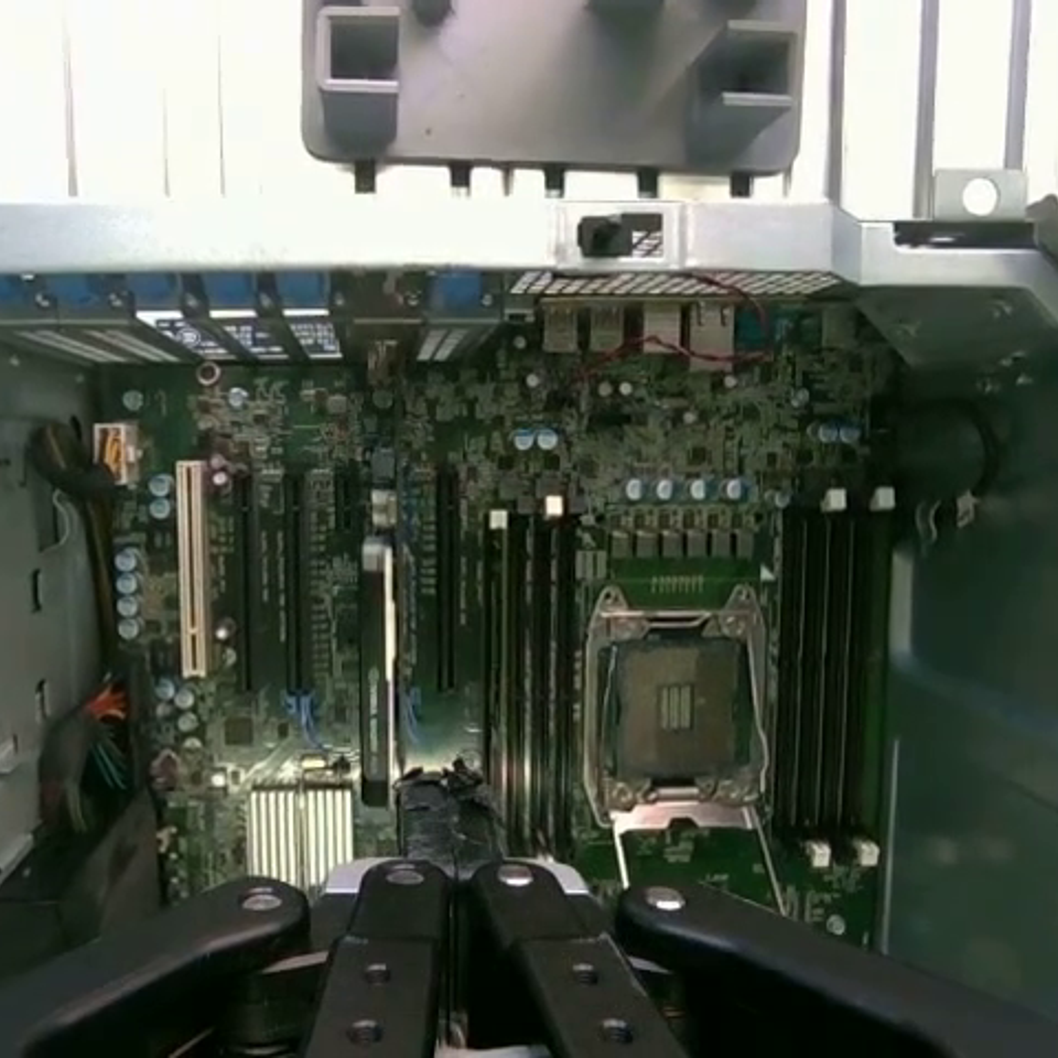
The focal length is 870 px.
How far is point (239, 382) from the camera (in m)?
0.349
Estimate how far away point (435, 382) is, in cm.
35.0
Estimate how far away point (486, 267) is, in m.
0.201
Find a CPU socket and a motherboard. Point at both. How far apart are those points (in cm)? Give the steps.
CPU socket: at (675, 677), depth ≈ 36.2 cm
Motherboard: at (563, 560), depth ≈ 35.6 cm
Offset across the image ≈ 6.9 cm
Depth offset = 36.2 − 35.6 = 0.6 cm
Straight-line distance = √(offset across the image² + depth offset²) = √(6.9² + 0.6²) = 6.9 cm
